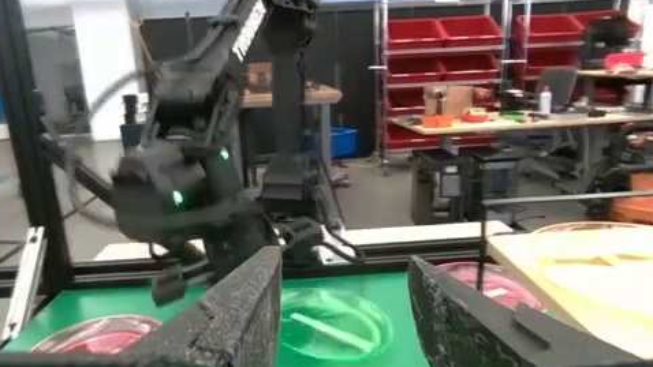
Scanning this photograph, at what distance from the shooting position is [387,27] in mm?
3919

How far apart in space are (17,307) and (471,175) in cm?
262.0

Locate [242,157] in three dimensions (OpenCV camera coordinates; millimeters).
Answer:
(-531, -162, 2743)

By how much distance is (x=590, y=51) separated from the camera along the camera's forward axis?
3719 mm

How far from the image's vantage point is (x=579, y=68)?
12.074ft

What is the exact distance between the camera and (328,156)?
2828 millimetres

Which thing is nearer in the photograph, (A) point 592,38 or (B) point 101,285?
(B) point 101,285

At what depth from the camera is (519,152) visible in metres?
3.083

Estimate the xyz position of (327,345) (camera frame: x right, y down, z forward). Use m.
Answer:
(0.000, 0.178, 0.484)

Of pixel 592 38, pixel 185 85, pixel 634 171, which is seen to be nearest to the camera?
pixel 185 85

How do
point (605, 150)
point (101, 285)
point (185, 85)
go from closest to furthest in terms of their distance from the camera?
point (185, 85), point (101, 285), point (605, 150)

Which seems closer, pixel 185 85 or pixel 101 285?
pixel 185 85

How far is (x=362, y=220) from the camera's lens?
3100 mm

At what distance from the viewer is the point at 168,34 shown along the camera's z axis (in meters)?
4.074

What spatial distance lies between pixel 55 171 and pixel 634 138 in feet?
10.514

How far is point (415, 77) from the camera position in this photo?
12.938 feet

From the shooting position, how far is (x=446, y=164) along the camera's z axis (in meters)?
2.765

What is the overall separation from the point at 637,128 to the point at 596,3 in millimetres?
1957

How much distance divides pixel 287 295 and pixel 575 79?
11.546 ft

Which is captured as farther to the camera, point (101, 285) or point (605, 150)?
point (605, 150)

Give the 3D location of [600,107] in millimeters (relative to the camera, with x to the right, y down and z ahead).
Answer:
(1989, -558, 3349)

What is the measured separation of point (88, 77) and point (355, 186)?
3.094m

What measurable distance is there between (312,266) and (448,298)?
56.3 centimetres
